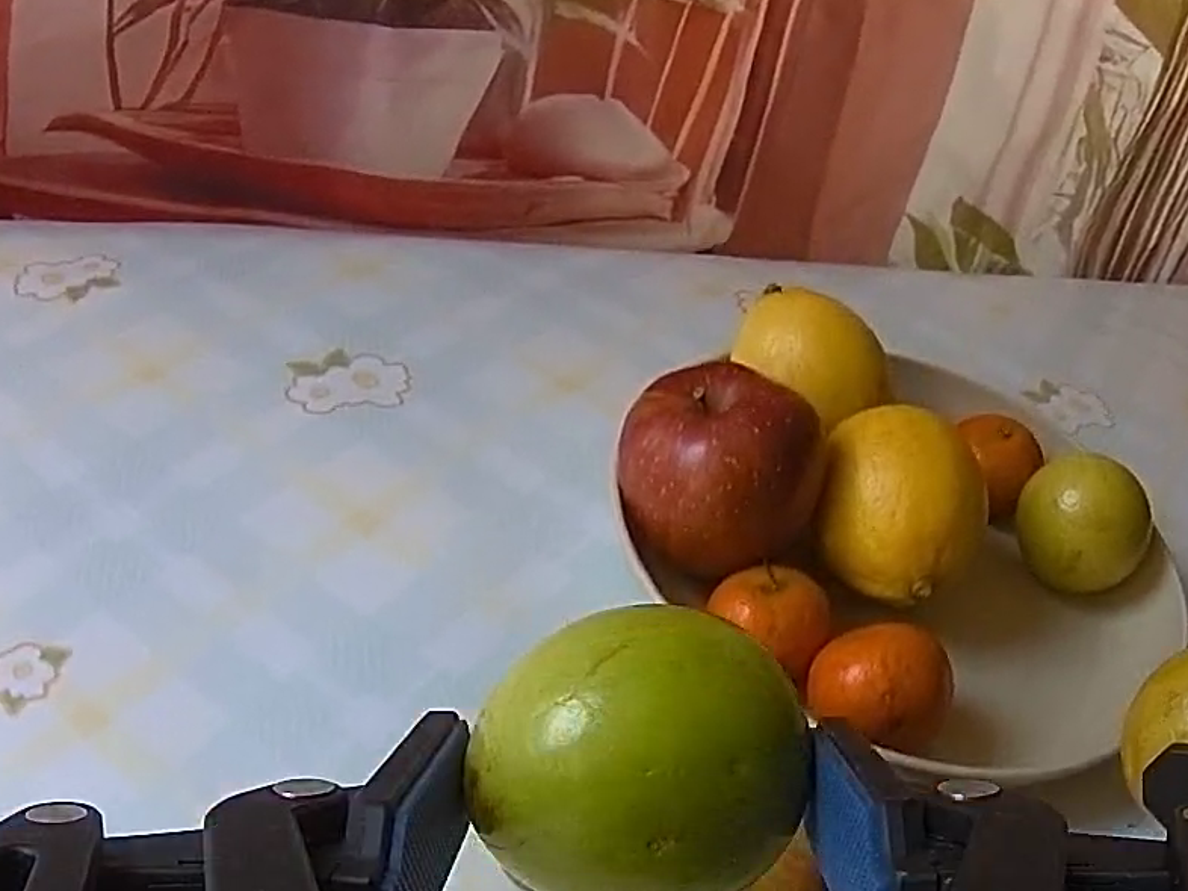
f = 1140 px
Query: If sunlight bounced off a mirror at the green fruit near <640, 755> and landed on the yellow-green fruit near <900, 522>, which way in the frame would the reflected light travel, right or left?
Result: right
Query: If this photo were flipped top-to-bottom, would the green fruit near <640, 755> be to the left or right of the yellow-green fruit near <900, 522>?
Result: left
